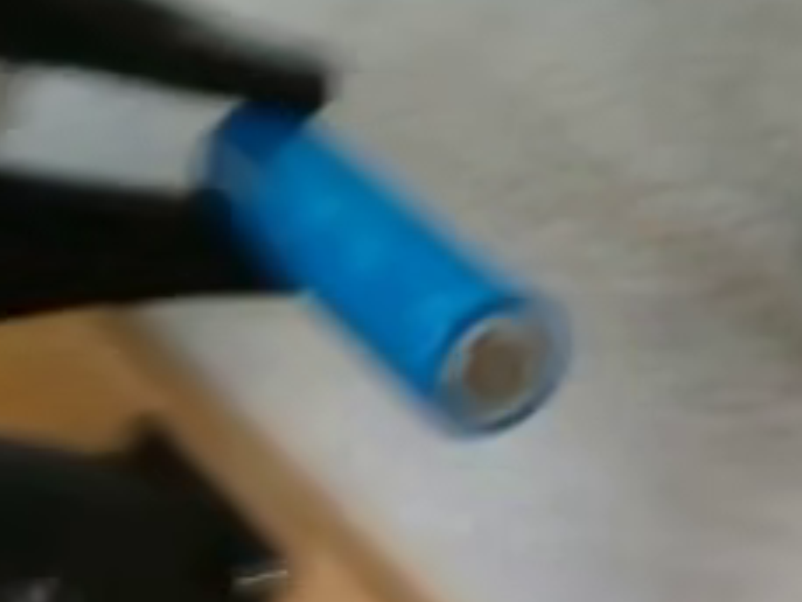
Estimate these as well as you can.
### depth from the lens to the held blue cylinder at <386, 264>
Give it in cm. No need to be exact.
~24 cm

